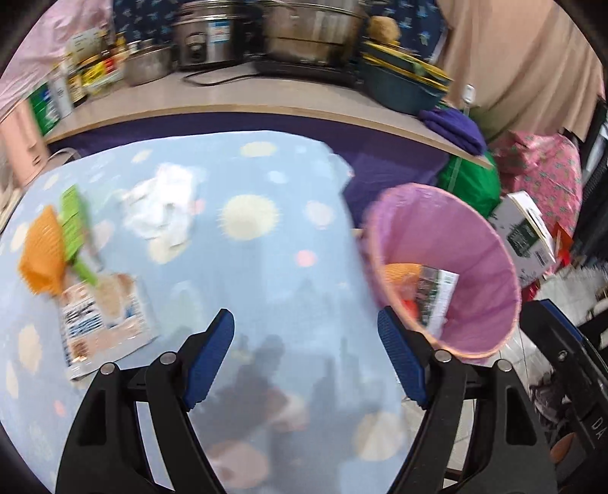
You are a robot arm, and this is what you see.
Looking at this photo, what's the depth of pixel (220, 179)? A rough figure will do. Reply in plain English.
The distance from the camera to pixel (220, 179) comes out to 27 centimeters.
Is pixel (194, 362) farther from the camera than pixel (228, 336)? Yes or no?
no
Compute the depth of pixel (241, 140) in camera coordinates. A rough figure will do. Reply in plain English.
From where the picture was taken, pixel (241, 140) is about 34 centimeters away.
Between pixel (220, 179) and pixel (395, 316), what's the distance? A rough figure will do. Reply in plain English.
Straight-line distance, pixel (220, 179) to pixel (395, 316): 26 centimeters.
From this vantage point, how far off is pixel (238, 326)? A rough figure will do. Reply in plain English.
As far as I can tell, pixel (238, 326) is 18 centimeters from the camera.
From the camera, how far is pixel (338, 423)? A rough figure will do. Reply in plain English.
Looking through the camera, pixel (338, 423) is about 15 centimeters away.
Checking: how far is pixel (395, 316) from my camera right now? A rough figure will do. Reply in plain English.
Pixel (395, 316) lies at roughly 10 centimeters from the camera.
